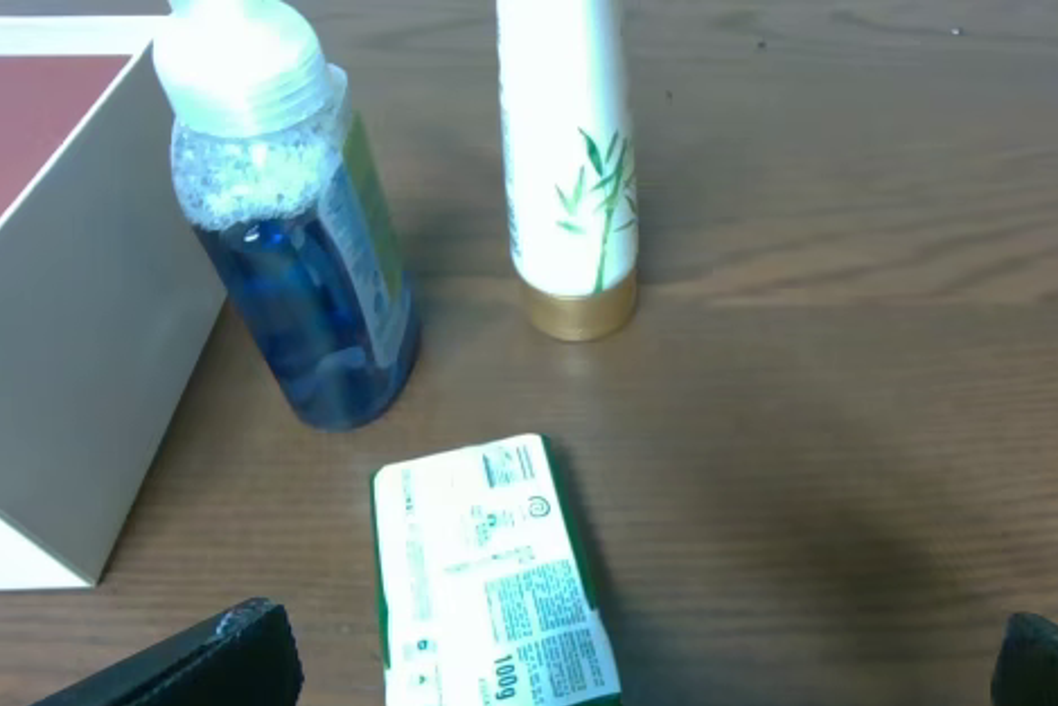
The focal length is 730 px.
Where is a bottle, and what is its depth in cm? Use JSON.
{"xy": [562, 57], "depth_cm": 21.4}
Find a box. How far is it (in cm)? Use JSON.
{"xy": [71, 294], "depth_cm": 21.0}
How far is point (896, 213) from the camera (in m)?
0.35
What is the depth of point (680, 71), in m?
0.44
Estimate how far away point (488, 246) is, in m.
0.33
